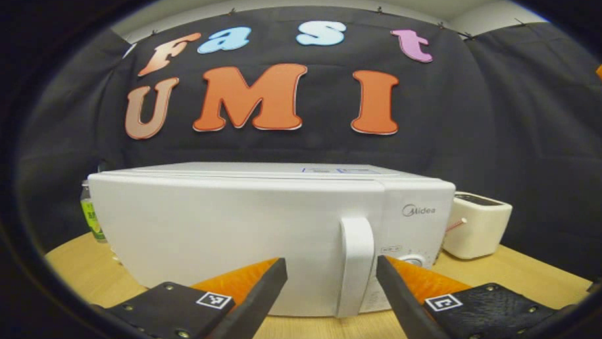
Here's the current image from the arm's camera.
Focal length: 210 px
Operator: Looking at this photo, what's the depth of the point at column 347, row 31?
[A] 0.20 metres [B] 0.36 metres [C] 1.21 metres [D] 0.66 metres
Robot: [D] 0.66 metres
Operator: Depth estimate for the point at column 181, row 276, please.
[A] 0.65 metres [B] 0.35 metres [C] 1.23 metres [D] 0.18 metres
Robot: [D] 0.18 metres
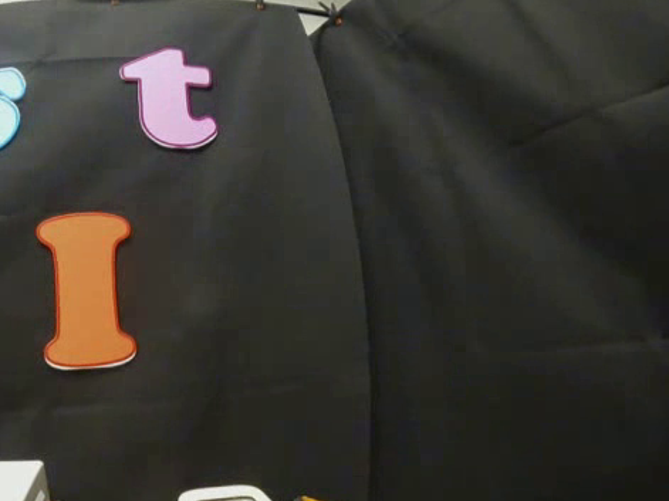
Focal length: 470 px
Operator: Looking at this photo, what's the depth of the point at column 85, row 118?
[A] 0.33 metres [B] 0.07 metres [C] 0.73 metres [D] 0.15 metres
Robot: [C] 0.73 metres
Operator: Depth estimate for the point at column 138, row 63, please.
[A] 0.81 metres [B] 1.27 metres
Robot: [A] 0.81 metres
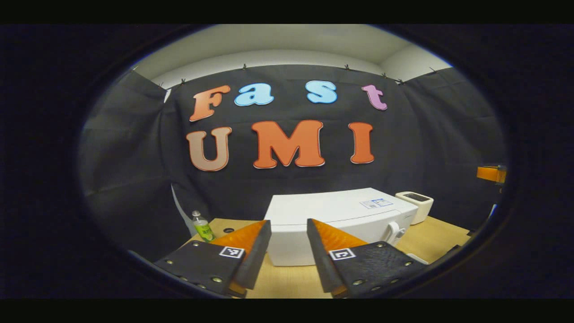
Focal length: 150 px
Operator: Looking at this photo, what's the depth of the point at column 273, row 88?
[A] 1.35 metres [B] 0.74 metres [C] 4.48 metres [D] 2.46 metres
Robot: [B] 0.74 metres
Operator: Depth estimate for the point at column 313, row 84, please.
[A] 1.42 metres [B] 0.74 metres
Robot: [B] 0.74 metres
